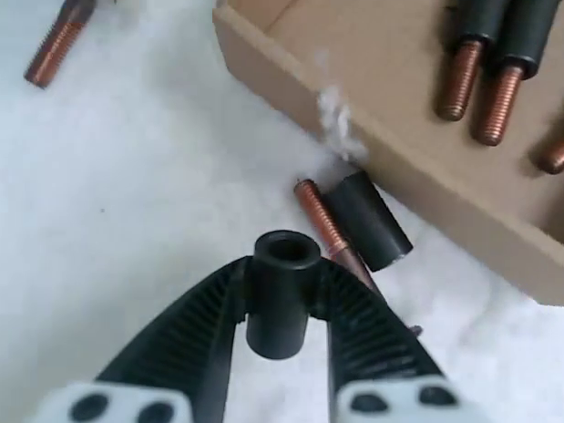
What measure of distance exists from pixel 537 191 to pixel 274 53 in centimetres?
11.5

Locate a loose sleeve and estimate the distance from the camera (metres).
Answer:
(369, 220), 0.143 metres

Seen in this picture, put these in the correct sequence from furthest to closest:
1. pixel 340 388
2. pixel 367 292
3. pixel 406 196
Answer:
pixel 406 196 → pixel 367 292 → pixel 340 388

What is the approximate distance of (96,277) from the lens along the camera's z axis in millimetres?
152

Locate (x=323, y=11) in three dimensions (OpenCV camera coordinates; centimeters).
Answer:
(1.7, -8.3, 17.0)

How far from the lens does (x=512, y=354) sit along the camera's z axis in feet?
0.493

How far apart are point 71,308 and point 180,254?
1.67 inches

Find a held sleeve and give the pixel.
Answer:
(282,313)

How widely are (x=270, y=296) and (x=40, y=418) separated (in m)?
0.060

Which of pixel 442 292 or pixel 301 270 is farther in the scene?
pixel 442 292

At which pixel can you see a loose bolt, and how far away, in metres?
(326, 232), 0.150 metres

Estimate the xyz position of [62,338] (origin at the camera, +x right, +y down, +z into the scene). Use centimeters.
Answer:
(-7.8, 4.5, 14.9)

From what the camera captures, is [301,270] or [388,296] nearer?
[301,270]

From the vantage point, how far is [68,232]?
0.507 feet

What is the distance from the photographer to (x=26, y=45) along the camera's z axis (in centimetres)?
16.5

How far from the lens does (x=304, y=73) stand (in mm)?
125

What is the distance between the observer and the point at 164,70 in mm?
165

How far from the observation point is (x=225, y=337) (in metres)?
0.103

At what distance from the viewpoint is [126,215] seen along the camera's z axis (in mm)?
156
